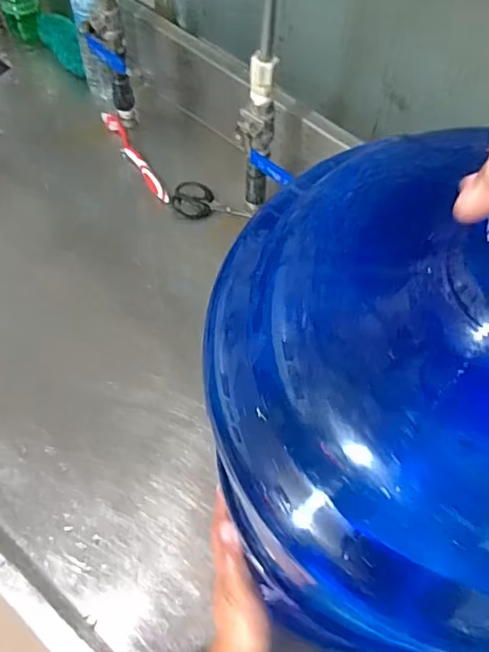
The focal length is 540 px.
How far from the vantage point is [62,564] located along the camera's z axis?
1.638 ft

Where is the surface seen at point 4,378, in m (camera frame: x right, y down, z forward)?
(-0.284, 0.065, 0.631)

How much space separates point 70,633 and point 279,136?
61.2cm

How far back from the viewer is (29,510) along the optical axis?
1.743ft

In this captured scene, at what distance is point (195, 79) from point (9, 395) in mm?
541

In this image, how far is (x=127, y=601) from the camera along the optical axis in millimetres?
492

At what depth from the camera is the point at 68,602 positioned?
0.48 metres

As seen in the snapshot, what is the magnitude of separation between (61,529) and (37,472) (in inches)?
2.86

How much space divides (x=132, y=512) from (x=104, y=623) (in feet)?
0.36

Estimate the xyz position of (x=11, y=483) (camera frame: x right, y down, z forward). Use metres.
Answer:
(-0.245, 0.167, 0.549)

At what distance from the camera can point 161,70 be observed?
2.767 ft

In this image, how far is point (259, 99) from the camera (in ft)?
2.02

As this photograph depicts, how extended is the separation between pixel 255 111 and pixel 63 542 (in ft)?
1.64

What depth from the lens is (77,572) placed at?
1.633 ft

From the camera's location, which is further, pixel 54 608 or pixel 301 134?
pixel 301 134

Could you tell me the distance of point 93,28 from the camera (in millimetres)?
704

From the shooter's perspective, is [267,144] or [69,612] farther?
[267,144]

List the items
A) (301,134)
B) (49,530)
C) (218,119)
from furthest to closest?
(218,119) > (301,134) > (49,530)

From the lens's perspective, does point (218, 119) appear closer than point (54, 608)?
No

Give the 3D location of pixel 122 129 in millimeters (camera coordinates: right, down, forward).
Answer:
(-173, -272, 799)

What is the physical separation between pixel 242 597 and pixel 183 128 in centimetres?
73.8

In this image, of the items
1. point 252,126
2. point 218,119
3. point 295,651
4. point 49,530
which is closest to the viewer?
point 295,651

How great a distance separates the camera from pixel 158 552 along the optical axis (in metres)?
0.52
